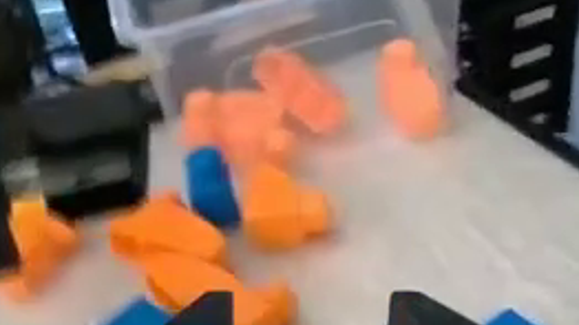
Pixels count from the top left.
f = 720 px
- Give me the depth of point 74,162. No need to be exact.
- It's about 21 centimeters away.
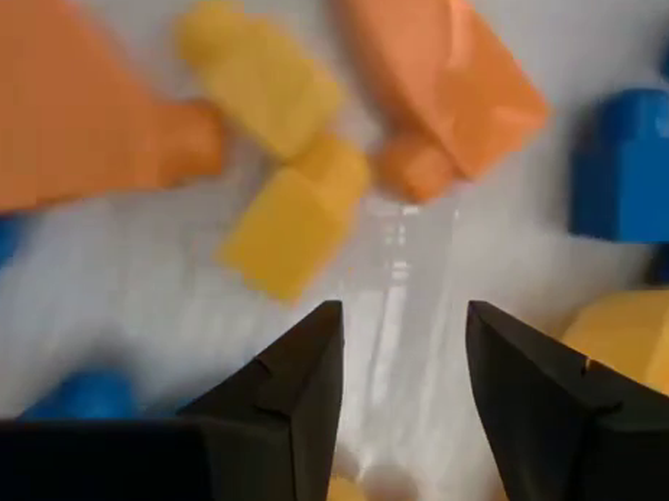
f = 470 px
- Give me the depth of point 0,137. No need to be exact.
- It's about 15 centimeters away.
